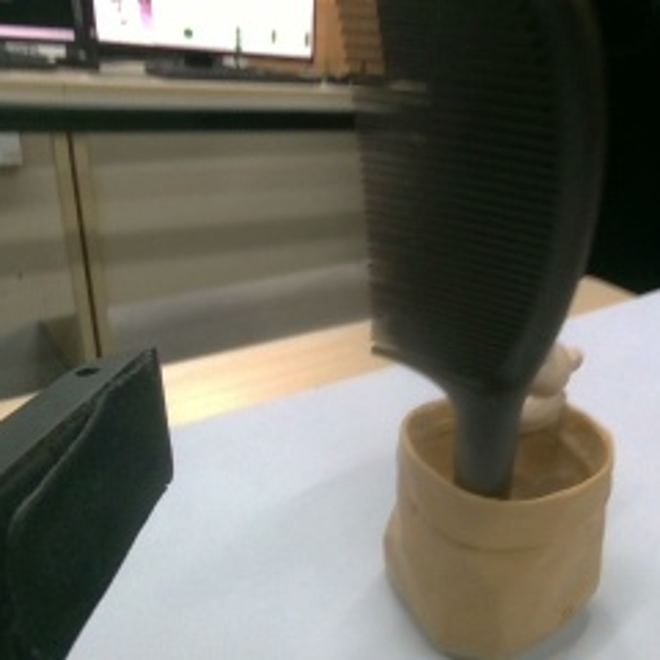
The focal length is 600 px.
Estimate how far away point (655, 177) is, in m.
1.120
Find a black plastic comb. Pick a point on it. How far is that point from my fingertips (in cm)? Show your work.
Where the fingertips would meet: pixel (444, 369), depth ≈ 11.4 cm
Black plastic comb: pixel (479, 125), depth ≈ 12.1 cm
Ahead = object depth − fingertip depth = 12.1 − 11.4 = 0.7 cm
Right of the fingertips ≈ 0.8 cm
Down from the fingertips ≈ -4.9 cm
Total distance = √(ahead² + right² + down²) = √(0.7² + 0.8² + (-4.9)²) = 5.0 cm
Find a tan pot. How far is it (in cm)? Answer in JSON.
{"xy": [493, 559], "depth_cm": 18.7}
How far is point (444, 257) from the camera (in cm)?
14.0
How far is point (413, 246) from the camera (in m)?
0.142
